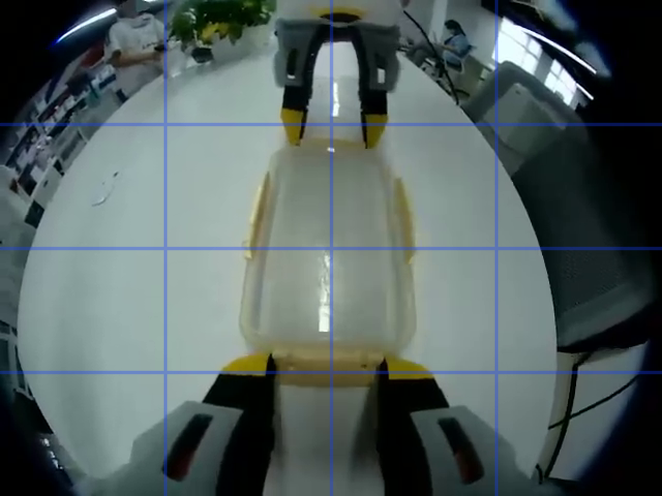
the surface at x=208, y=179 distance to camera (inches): 7.3
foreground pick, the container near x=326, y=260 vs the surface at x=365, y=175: container near x=326, y=260
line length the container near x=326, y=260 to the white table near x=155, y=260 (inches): 5.9
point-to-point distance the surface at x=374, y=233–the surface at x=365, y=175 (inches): 2.3
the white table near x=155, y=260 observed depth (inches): 5.9
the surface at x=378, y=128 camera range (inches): 6.5
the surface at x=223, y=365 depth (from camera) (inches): 4.7
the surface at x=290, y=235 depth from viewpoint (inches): 5.8
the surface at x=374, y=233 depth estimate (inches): 5.9
